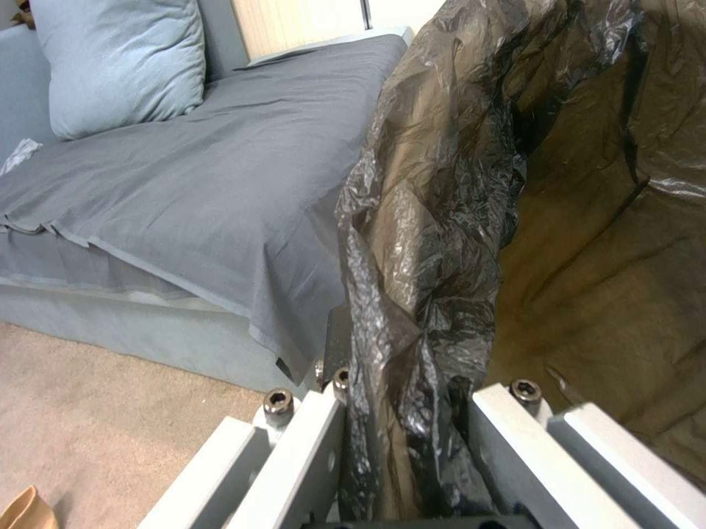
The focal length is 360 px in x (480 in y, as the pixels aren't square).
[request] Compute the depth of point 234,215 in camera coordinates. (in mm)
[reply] 488 mm.
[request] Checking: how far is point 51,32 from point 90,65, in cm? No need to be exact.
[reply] 22 cm.
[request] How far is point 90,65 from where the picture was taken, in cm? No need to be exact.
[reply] 100 cm.
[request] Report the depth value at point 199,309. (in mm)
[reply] 576 mm.
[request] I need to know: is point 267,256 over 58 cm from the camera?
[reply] Nope.
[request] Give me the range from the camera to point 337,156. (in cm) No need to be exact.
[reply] 58 cm.
